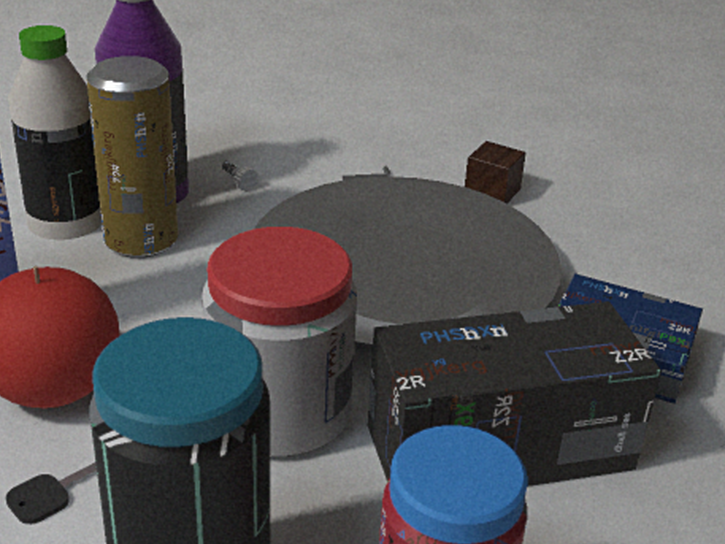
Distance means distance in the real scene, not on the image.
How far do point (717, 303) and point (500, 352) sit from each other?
250 mm

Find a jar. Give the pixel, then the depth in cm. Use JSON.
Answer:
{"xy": [291, 325], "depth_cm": 52.5}

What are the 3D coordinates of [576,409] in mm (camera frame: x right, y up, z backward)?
(112, -72, -539)

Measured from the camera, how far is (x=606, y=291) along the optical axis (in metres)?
0.67

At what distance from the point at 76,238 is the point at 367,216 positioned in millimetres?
214

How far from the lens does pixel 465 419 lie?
0.52 m

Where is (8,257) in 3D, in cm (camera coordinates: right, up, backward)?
(-20.9, 0.8, -61.1)

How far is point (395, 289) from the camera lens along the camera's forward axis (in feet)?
2.33

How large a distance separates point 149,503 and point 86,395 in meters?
0.22

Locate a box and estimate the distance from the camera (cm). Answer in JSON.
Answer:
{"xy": [519, 387], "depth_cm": 52.0}

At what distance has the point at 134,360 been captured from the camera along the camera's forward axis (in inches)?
16.33

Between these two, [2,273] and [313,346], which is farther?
[2,273]

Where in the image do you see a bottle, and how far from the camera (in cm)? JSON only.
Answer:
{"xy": [54, 138], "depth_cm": 70.4}

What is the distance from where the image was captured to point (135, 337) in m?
0.43

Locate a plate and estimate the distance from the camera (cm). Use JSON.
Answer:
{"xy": [427, 249], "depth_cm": 75.3}

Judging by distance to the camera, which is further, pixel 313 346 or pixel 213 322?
pixel 313 346

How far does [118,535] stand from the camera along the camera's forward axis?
1.412ft

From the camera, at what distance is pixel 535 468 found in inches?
21.91

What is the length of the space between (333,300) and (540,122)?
19.08 inches

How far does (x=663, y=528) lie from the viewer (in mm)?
543
